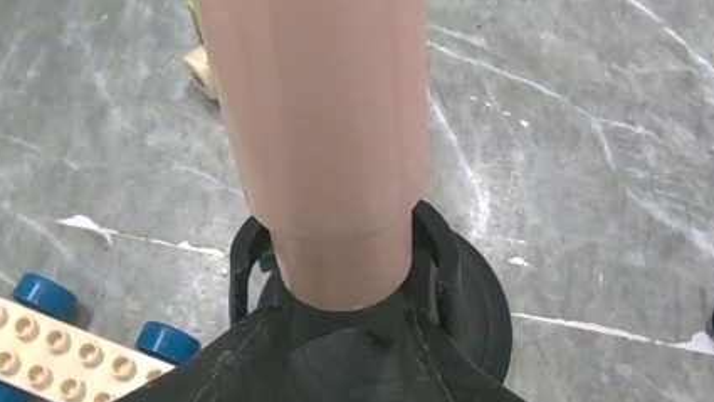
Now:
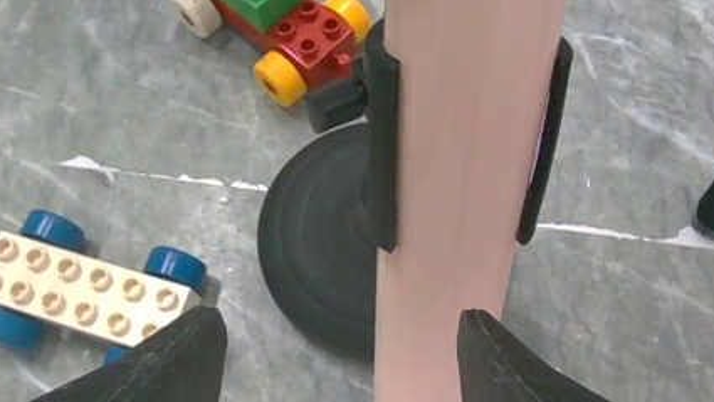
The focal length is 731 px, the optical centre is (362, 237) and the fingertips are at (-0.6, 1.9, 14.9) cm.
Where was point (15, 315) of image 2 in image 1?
out of view
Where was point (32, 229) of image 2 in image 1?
[24, 294]
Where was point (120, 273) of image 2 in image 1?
[110, 348]
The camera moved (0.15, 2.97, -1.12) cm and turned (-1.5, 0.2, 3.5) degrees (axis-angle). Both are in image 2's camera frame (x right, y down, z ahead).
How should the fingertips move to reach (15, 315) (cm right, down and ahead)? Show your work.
In image 1: out of view, so can't triangulate
Estimated depth ≈ 32.2 cm
Right of the camera = (x - centre x) × depth / focal length = (15 - 362) × 32.2 / 731 = -15.3 cm
Down from the camera = (y - centre y) × depth / focal length = (315 - 237) × 32.2 / 731 = 3.4 cm
Offset = (right, down, depth) - fingertips = (-15.3, 3.4, 32.2) - (-0.6, 1.9, 14.9) = (-14.7, 1.5, 17.3) cm
Between the fingers? no
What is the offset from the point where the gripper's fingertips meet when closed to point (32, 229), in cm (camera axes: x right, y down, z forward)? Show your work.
In image 1: (24, 294)
Lens distortion: small
Without the rotation = (24, 294) rotated by (1.5, -0.2, -3.5) degrees = (25, 295)
Parallax in y = 295 - 229 = 66 px
Pixels from centre = 295 - 237 = 58 px
Depth = (focal length × move down - pixels from centre × move ahead) / parallax = (731 × 2.97 - 58 × (-1.12)) / 66 = (2171.07 - (-64.96)) / 66 = 2236.03 / 66 = 33.9 cm
Right of the camera = (x - centre x) × depth / focal length = (32 - 362) × 33.9 / 731 = -15.3 cm
Down from the camera = (y - centre y) × depth / focal length = (229 - 237) × 33.9 / 731 = -0.4 cm
Offset = (right, down, depth) - fingertips = (-15.3, -0.4, 33.9) - (-0.6, 1.9, 14.9) = (-14.7, -2.3, 19.0) cm
Between the fingers? no
